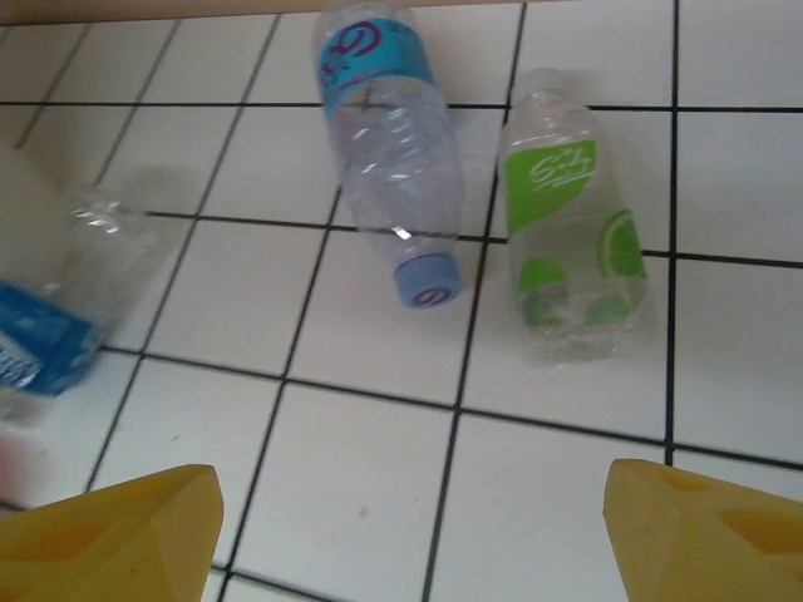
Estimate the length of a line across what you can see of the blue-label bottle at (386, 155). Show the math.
Actual size: about 6.6 cm
Edges: (337, 166), (456, 141)
Size in the image = sqrt((456 - 337)^2 + (166 - 141)^2) = 122 px
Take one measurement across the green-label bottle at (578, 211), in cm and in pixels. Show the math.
Actual size: about 5.3 cm
Edges: (507, 228), (623, 201)
Size in the image = sqrt((623 - 507)^2 + (228 - 201)^2) = 119 px
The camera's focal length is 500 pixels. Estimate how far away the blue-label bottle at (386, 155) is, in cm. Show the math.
Depth = focal length * actual size / size in the image = 500 * 6.6 / 122 = 27.0 cm
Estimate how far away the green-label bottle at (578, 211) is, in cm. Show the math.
Depth = focal length * actual size / size in the image = 500 * 5.3 / 119 = 22.3 cm
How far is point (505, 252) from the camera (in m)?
0.283
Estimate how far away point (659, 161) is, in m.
0.286
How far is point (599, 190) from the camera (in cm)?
22.3
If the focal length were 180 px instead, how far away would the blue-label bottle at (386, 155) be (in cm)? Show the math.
Depth = focal length * actual size / size in the image = 180 * 6.6 / 122 = 9.7 cm
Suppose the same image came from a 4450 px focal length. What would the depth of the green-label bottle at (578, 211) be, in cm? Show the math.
Depth = focal length * actual size / size in the image = 4450 * 5.3 / 119 = 198.2 cm
